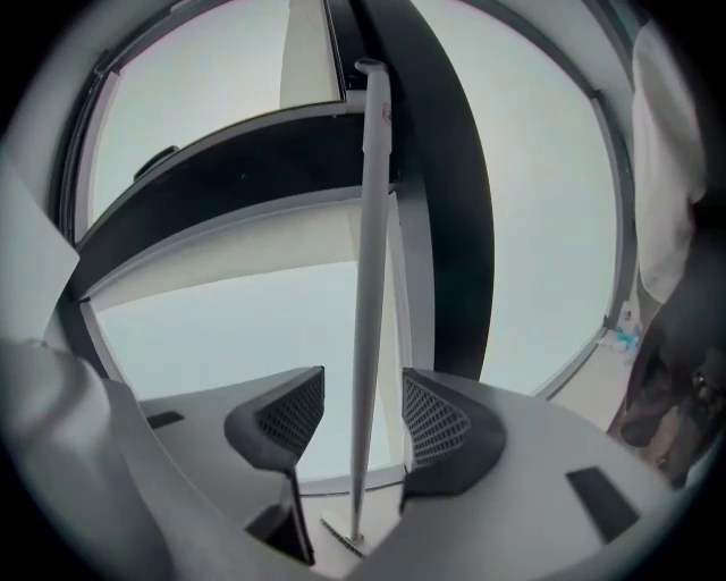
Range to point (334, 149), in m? Point (334, 149) is at a depth of 0.146 m.
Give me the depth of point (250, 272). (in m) Along the camera's viewing axis, point (250, 272) is 0.216 m out.
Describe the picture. A fisheye view shows a gripper with black textured pads in front of a long pale pole standing by dark-framed windows, with white fabric at the right.
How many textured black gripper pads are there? Two pads
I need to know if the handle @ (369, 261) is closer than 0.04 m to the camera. no
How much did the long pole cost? The photo doesn't show the pole's price, so I can't tell.
